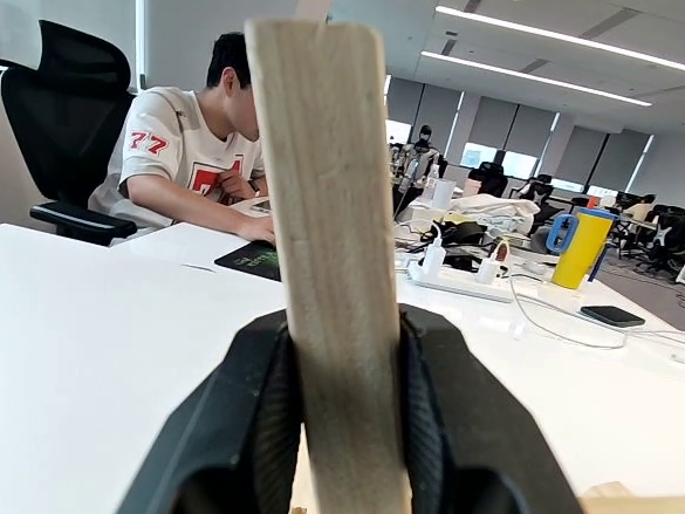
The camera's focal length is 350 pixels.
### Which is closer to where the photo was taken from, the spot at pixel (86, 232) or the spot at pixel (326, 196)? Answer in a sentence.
Between the spot at pixel (86, 232) and the spot at pixel (326, 196), the one that comes first in depth is the spot at pixel (326, 196).

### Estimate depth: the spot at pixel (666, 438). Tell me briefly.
The spot at pixel (666, 438) is at a depth of 38.2cm.

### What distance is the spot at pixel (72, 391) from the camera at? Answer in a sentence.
As far as I can tell, the spot at pixel (72, 391) is 28.6cm from the camera.

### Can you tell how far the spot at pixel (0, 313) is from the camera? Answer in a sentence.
The distance from the camera to the spot at pixel (0, 313) comes out to 36.5cm.

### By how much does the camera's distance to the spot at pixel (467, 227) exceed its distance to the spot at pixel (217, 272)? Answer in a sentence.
Subtracting the depth of the spot at pixel (217, 272) from that of the spot at pixel (467, 227) gives 58.4cm.

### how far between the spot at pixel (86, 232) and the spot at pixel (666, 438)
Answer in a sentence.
The actual distance between the spot at pixel (86, 232) and the spot at pixel (666, 438) is close to 116.7cm.

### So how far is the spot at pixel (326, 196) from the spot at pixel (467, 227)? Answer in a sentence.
The actual distance between the spot at pixel (326, 196) and the spot at pixel (467, 227) is close to 117.8cm.

